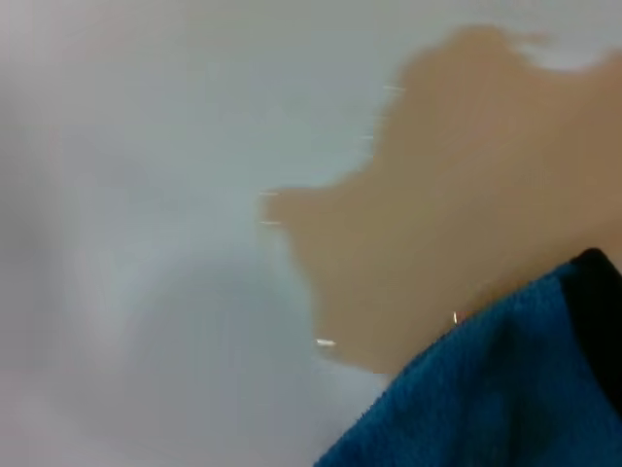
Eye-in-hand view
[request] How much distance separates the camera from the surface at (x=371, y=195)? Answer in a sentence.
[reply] The surface at (x=371, y=195) sits 19.6 centimeters from the camera.
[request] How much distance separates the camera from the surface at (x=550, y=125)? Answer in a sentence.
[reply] The surface at (x=550, y=125) sits 19.0 centimeters from the camera.
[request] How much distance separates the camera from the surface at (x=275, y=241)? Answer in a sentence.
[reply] The surface at (x=275, y=241) sits 19.9 centimeters from the camera.
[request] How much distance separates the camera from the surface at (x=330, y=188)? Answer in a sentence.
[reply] The surface at (x=330, y=188) sits 19.9 centimeters from the camera.
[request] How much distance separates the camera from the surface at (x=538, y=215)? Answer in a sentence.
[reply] The surface at (x=538, y=215) sits 18.6 centimeters from the camera.
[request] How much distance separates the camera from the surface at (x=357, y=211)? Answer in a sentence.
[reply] The surface at (x=357, y=211) sits 19.6 centimeters from the camera.
